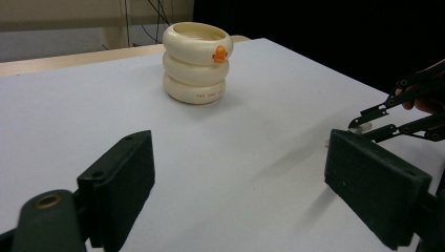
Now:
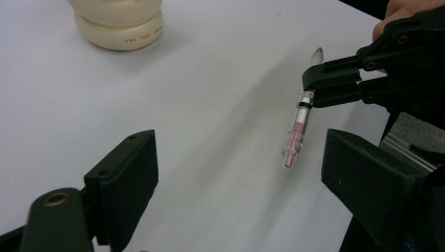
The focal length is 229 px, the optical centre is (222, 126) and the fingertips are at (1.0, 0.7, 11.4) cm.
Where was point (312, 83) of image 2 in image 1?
[351, 122]
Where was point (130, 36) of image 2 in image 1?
[201, 92]
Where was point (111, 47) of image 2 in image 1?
[184, 100]
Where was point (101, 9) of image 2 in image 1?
[184, 71]
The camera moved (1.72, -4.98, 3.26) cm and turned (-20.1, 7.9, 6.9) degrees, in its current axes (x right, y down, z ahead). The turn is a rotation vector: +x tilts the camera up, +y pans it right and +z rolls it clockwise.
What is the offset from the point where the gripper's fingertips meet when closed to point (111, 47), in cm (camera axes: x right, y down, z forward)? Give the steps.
In image 1: (184, 100)
Lens distortion: small
Without the rotation = (184, 100) rotated by (20.1, -7.9, -6.9) degrees = (136, 17)
Parallax in y = 17 - 47 = -30 px
Pixels from centre = 17 - 126 = -109 px
Depth = (focal length * move down - pixels from centre * move ahead) / parallax = (229 * (-4.98) - (-109) * 3.26) / (-30) = (-1140.42 - (-355.34)) / (-30) = -785.08 / (-30) = 26.2 cm
Right of the camera = (x - centre x) * depth / focal length = (111 - 222) * 26.2 / 229 = -12.7 cm
Down from the camera = (y - centre y) * depth / focal length = (47 - 126) * 26.2 / 229 = -9.0 cm
Offset = (right, down, depth) - fingertips = (-12.7, -9.0, 26.2) - (1.0, 0.7, 11.4) = (-13.7, -9.7, 14.8) cm
Between the fingers? no
